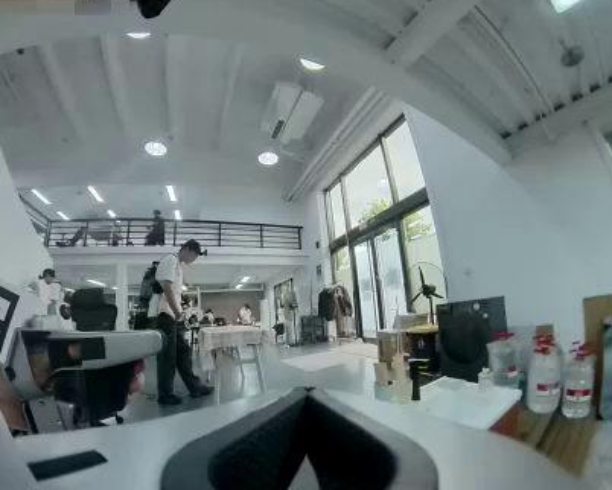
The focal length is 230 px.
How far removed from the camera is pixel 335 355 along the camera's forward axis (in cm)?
386.6

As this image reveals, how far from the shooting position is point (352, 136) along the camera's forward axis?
16.203 ft

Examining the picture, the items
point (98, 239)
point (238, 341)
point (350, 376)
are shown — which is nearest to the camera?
point (238, 341)

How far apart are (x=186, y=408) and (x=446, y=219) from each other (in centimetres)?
380.8

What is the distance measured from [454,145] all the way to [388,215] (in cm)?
177.8

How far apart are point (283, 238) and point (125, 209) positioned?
596.6cm

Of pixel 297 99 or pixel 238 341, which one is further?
pixel 297 99

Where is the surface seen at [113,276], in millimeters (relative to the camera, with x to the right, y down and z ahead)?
(-5666, 747, 5593)

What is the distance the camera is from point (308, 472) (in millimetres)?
881

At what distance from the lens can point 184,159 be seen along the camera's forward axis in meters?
6.349

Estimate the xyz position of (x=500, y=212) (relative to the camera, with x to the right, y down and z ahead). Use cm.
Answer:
(224.9, -44.9, 224.4)

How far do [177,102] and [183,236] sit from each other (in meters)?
3.521

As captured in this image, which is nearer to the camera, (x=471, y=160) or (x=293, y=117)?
(x=471, y=160)

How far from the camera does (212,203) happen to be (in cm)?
667.9

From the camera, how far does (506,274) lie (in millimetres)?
2125

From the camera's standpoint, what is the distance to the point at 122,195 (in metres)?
6.639

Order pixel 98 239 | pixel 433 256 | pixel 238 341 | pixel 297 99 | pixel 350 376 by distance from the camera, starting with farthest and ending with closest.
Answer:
pixel 98 239, pixel 297 99, pixel 433 256, pixel 350 376, pixel 238 341

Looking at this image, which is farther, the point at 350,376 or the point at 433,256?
the point at 433,256

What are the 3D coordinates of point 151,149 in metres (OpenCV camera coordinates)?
(-3.630, -2.357, 4.807)

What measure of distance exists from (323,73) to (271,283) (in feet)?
19.374

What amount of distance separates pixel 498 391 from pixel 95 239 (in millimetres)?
8231

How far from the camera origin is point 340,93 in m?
4.905

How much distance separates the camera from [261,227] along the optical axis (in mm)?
6753
